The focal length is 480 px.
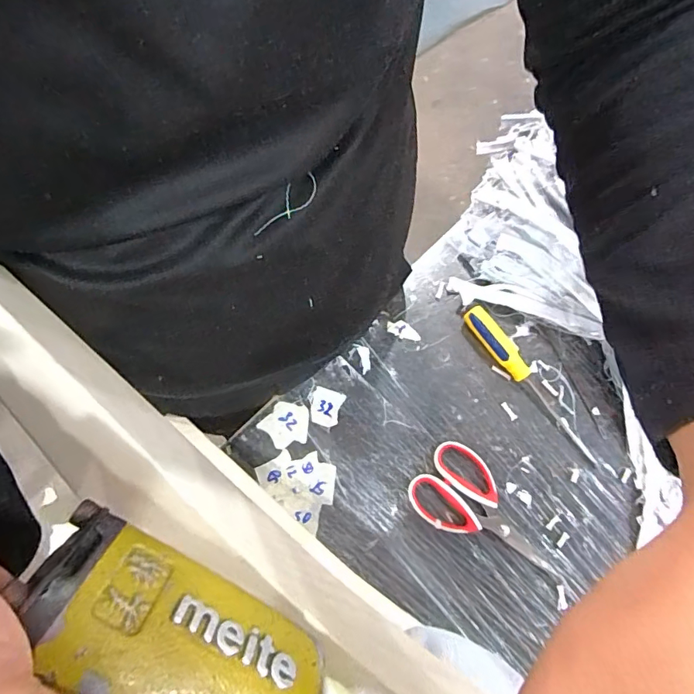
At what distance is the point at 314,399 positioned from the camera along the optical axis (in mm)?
636

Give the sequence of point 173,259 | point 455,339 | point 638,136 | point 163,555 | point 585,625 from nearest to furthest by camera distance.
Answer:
point 585,625 → point 163,555 → point 638,136 → point 173,259 → point 455,339

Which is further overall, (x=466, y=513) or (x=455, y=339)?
(x=455, y=339)

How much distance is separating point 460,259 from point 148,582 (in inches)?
24.32

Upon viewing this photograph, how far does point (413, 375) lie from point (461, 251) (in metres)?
0.20

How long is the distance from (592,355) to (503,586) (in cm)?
31.7

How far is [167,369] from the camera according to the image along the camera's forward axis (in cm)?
34.5

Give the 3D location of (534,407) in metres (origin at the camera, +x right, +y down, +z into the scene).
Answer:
(0.247, 0.080, 0.624)

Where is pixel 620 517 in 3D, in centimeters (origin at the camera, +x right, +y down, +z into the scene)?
(33.9, 21.1, 58.4)

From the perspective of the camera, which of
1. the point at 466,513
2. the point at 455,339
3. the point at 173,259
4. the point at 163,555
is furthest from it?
the point at 455,339

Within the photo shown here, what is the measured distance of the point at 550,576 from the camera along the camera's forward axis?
22.39 inches

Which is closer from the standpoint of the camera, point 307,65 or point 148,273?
point 307,65

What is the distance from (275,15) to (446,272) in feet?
1.79

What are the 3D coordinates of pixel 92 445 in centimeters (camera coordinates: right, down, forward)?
(-10.8, 4.2, 20.7)

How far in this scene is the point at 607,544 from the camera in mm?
575

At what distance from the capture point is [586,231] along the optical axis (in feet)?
0.73

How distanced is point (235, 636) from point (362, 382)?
502 millimetres

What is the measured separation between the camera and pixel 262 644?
0.14 m

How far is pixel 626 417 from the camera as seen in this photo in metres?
0.61

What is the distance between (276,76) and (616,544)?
2.055 feet

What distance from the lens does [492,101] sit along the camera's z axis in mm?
1720

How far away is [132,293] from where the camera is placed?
27.6cm

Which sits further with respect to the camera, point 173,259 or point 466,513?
point 466,513
